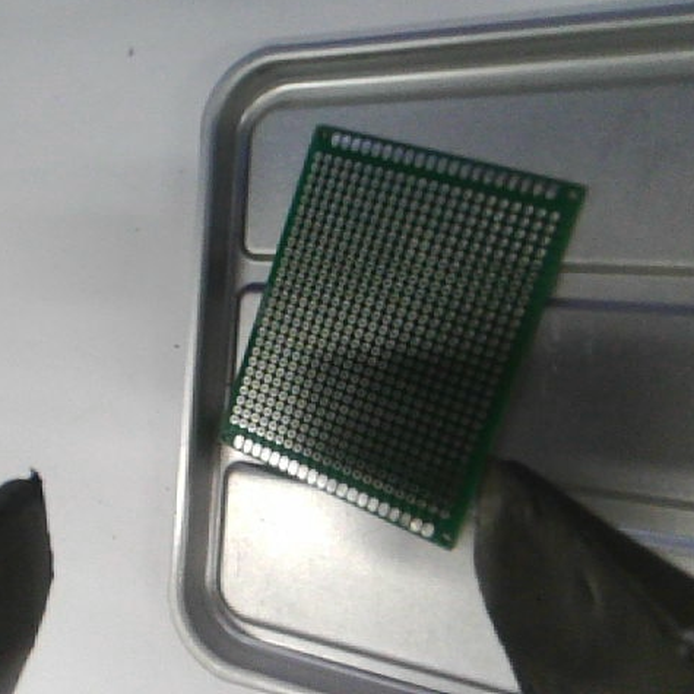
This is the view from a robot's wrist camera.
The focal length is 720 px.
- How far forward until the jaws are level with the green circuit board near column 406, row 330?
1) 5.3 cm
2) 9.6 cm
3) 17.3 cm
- 1
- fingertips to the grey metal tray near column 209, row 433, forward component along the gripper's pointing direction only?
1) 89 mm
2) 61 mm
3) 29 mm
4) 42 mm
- 2
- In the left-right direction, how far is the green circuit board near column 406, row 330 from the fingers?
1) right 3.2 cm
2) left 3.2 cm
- 1
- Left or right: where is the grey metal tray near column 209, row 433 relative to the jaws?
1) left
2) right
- 1
